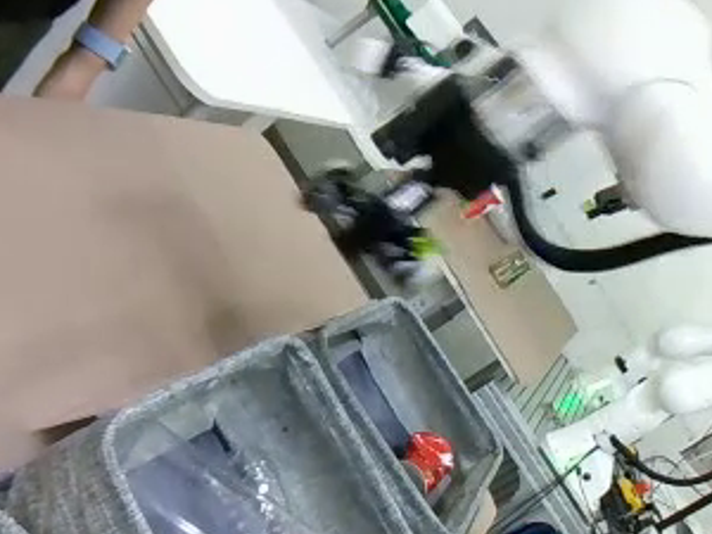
Question: I'd like to know how much farther the point at (74, 145) is than the point at (60, 345) from where the camera is.
Answer: 16.3 centimetres

Question: The point at (183, 84): how much farther than the point at (24, 112)?
Answer: 38.7 centimetres

Question: Between the point at (103, 288) and the point at (528, 347), how much farther out is the latter?
Answer: 142.4 centimetres

Question: At what distance from the camera does the point at (499, 58) appear?
Answer: 63.6 centimetres

